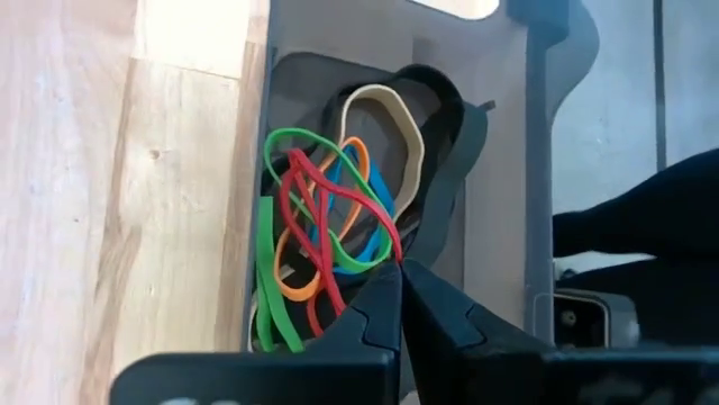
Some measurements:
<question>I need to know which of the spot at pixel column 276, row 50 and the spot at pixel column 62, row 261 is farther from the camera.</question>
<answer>the spot at pixel column 276, row 50</answer>
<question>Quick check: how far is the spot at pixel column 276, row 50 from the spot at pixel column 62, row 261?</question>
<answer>roughly 5.1 in</answer>
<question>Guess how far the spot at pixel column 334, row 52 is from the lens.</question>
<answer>roughly 7.5 in</answer>
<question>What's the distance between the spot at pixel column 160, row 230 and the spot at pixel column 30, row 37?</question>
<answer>roughly 3.5 in</answer>
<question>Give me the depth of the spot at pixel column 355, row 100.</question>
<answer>roughly 7.3 in</answer>
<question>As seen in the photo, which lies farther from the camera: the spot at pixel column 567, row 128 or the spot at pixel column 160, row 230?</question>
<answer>the spot at pixel column 567, row 128</answer>
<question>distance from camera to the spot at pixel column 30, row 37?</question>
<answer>roughly 5.6 in</answer>
